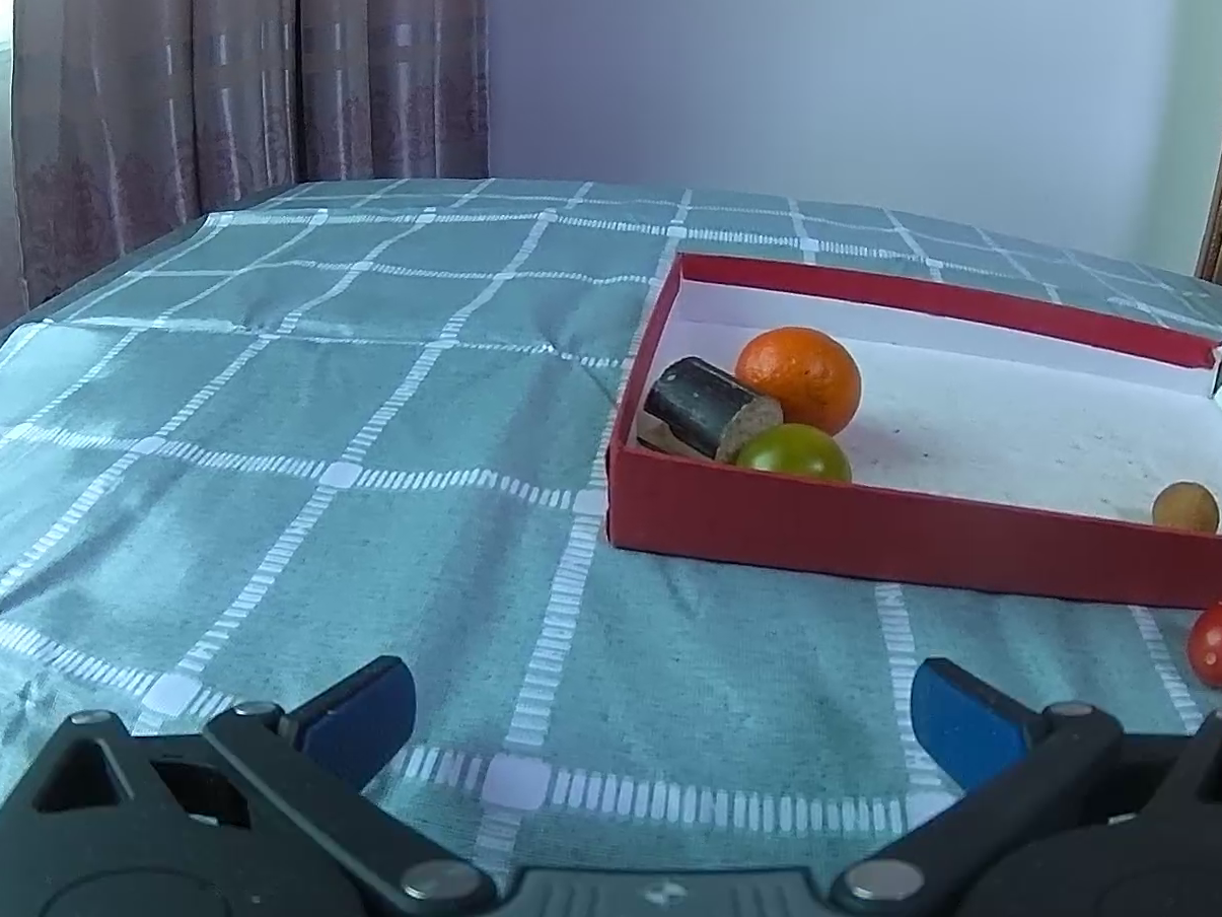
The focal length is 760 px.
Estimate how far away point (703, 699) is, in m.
0.171
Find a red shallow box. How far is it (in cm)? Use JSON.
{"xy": [1015, 439], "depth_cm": 28.5}
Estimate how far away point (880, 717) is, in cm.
16.8
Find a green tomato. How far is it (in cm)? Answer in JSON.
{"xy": [789, 448], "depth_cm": 20.9}
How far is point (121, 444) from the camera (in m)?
0.240
